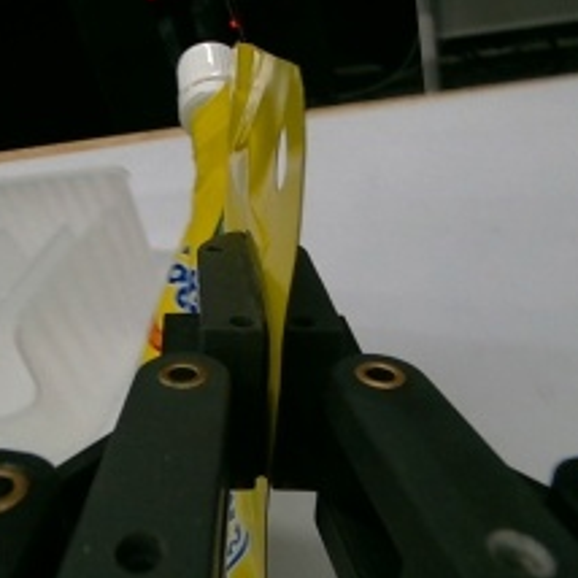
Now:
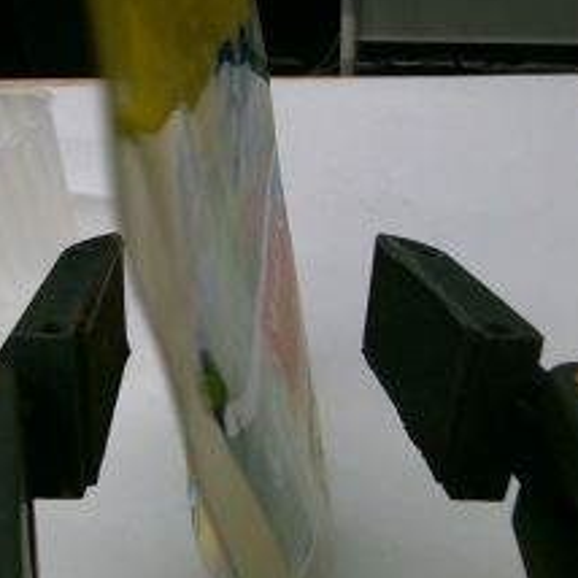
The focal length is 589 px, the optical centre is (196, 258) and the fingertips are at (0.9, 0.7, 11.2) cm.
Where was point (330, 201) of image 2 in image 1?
[413, 234]
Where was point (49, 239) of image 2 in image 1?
[138, 301]
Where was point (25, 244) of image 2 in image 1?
[117, 311]
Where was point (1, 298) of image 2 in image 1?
[100, 367]
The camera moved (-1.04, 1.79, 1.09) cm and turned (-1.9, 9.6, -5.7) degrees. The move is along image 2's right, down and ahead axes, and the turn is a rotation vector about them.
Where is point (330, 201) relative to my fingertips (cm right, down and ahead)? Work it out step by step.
Same point in image 1: (413, 234)
Lens distortion: small
Without the rotation = (413, 234) rotated by (1.9, -9.6, 5.7) degrees = (309, 232)
Shift in y = 232 - 201 = 31 px
Pixels from centre = 232 - 258 = -26 px
Depth = (focal length × move down - pixels from centre × move ahead) / shift = (589 × 1.79 - (-26) × 1.09) / 31 = (1054.31 - (-28.34)) / 31 = 1082.65 / 31 = 34.9 cm
Right of the camera = (x - centre x) × depth / focal length = (330 - 196) × 34.9 / 589 = 7.9 cm
Down from the camera = (y - centre y) × depth / focal length = (201 - 258) × 34.9 / 589 = -3.4 cm
From the fingertips = (right, down, depth) - fingertips = (7.9, -3.4, 34.9) - (0.9, 0.7, 11.2) = (7.0, -4.1, 23.7) cm
Is that point where the fingertips would close? no
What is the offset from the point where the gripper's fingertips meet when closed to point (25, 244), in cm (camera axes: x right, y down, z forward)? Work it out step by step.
Same point in image 1: (117, 311)
Lens distortion: small
Without the rotation = (117, 311) rotated by (1.9, -9.6, 5.7) degrees = (10, 280)
Shift in y = 280 - 244 = 36 px
Pixels from centre = 280 - 258 = 22 px
Depth = (focal length × move down - pixels from centre × move ahead) / shift = (589 × 1.79 - 22 × 1.09) / 36 = (1054.31 - 23.98) / 36 = 1030.33 / 36 = 28.6 cm
Right of the camera = (x - centre x) × depth / focal length = (25 - 196) × 28.6 / 589 = -8.3 cm
Down from the camera = (y - centre y) × depth / focal length = (244 - 258) × 28.6 / 589 = -0.7 cm
From the fingertips = (right, down, depth) - fingertips = (-8.3, -0.7, 28.6) - (0.9, 0.7, 11.2) = (-9.2, -1.4, 17.4) cm
Is that point where the fingertips would close? no
